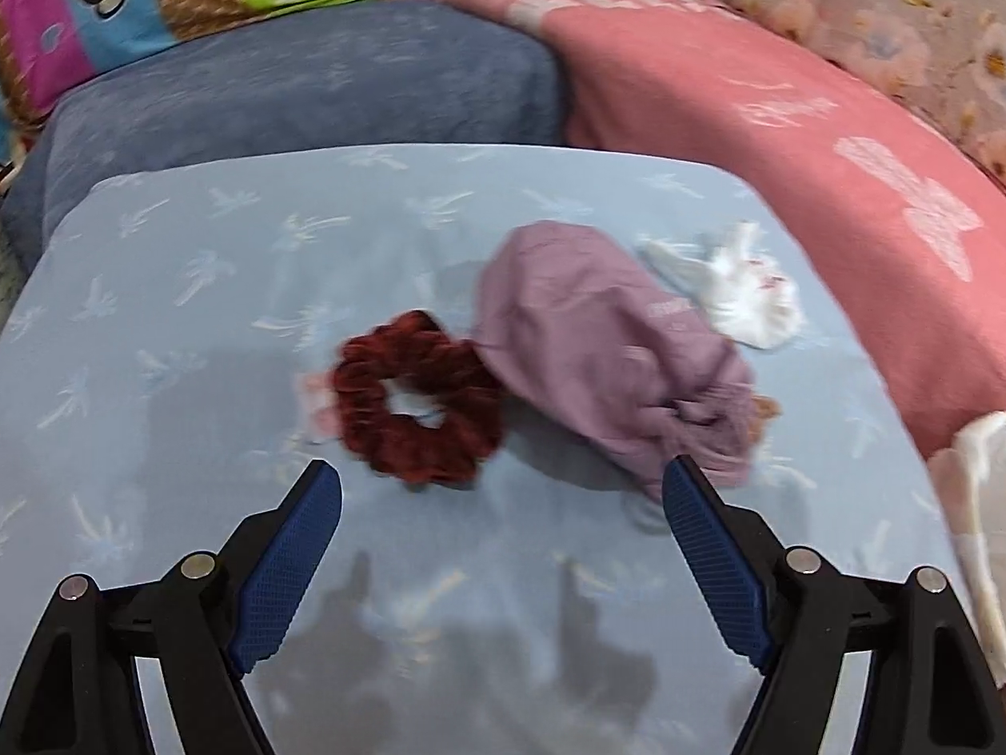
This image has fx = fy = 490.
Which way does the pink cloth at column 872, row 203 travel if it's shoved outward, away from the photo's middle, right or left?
right
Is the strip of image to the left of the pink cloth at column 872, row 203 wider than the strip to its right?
yes
